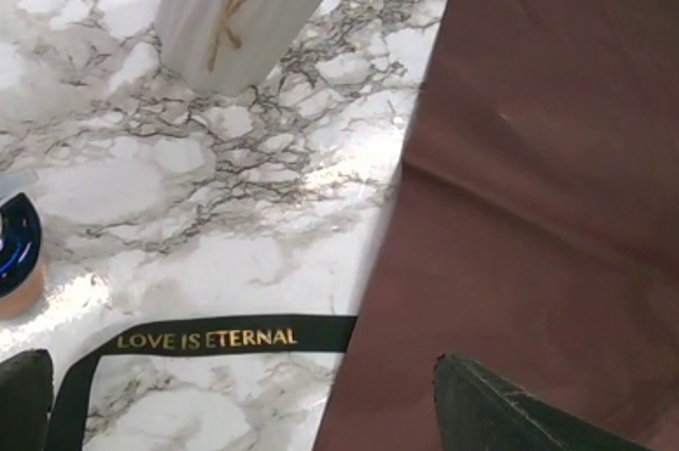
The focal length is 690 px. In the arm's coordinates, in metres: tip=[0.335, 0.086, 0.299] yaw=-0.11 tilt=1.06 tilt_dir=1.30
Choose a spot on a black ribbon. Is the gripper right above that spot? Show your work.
Black ribbon: pixel (235, 334)
Where the gripper would land: (133, 386)
Gap right in the image ~ 0.063 m
Gap up in the image ~ 0.032 m
Image right, in the arm's axes = (cos(yaw), sin(yaw)) = (cos(-0.11), sin(-0.11)) = (0.994, -0.110)
Image up, in the arm's axes = (-sin(yaw), cos(yaw)) = (0.110, 0.994)
Move = gap right * image right + gap up * image up = 0.063 * (0.994, -0.110) + 0.032 * (0.110, 0.994) = (0.066, 0.025) m
Goal = tip + move = (0.335, 0.086) + (0.066, 0.025) = (0.401, 0.111) m
Distance to move = sqrt(0.066**2 + 0.025**2) = 0.071 m
Lined up (within 0.02 m)? 0.071 >= 0.02, so no
